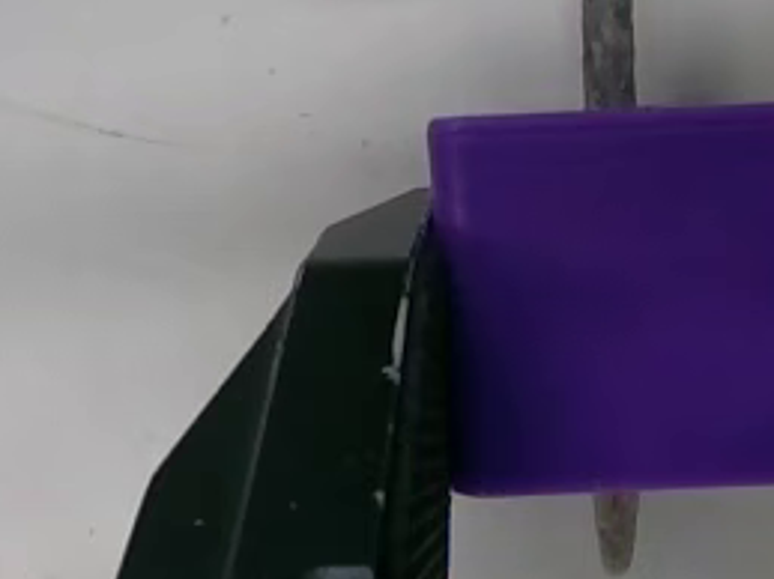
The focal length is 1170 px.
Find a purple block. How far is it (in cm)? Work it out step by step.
Position in the image: (629, 249)
Edge pixels: (620, 110), (636, 489)
Size in pixels = sqrt((636 - 620)^2 + (489 - 110)^2) = 379 px
True size: about 2.8 cm
Depth = focal length * true size / size in pixels = 1170 * 2.8 / 379 = 8.6 cm
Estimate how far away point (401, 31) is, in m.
0.111
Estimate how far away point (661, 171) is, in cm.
8.6
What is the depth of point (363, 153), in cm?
11.0
